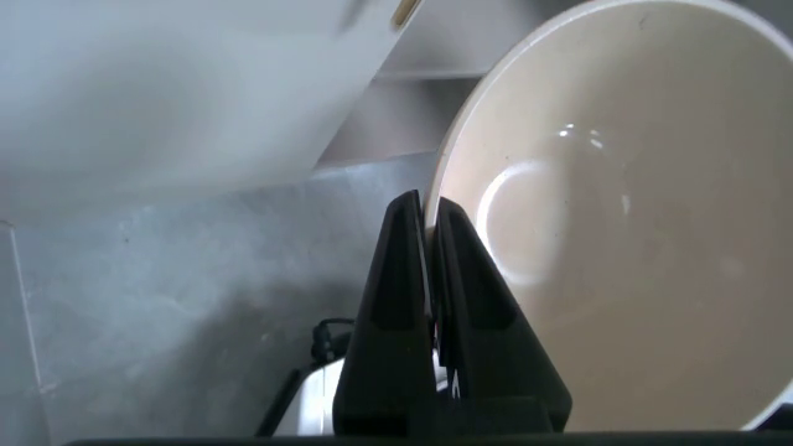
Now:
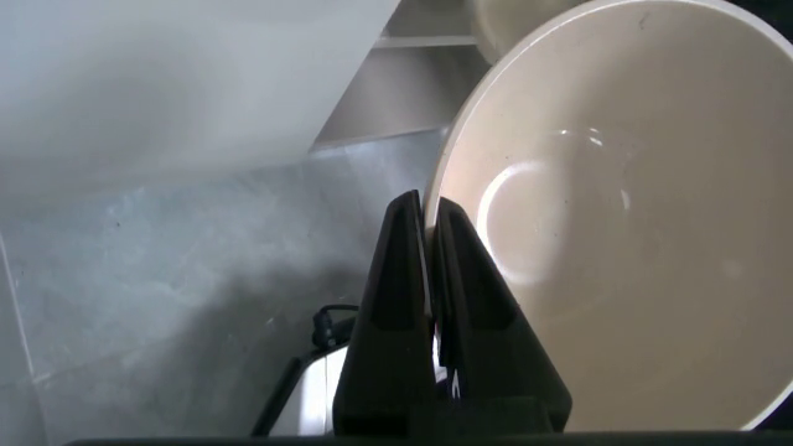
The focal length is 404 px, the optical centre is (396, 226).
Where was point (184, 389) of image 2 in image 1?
[184, 401]
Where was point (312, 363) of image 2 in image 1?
[311, 374]
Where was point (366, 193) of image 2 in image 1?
[364, 212]
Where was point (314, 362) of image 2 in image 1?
[312, 373]
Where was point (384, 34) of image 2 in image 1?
[386, 65]
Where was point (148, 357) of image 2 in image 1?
[151, 368]
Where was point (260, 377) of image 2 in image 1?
[259, 389]
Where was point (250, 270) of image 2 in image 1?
[252, 285]
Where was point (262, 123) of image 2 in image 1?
[268, 147]
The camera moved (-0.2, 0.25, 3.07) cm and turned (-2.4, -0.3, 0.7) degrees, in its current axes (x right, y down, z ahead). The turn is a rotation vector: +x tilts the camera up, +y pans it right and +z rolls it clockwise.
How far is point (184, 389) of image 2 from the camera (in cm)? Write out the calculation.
In image 1: (184, 401)
Lens distortion: small
Without the rotation = (184, 401) rotated by (2.4, 0.3, -0.7) degrees = (192, 383)
Shift in x = 192 − 184 = 8 px, too small to triangulate
Depth ≈ 63.1 cm
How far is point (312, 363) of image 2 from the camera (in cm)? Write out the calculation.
In image 1: (311, 374)
Lens distortion: small
Without the rotation = (311, 374) rotated by (2.4, 0.3, -0.7) degrees = (316, 356)
Shift in y = 356 − 363 = -7 px, too small to triangulate
Depth ≈ 48.5 cm
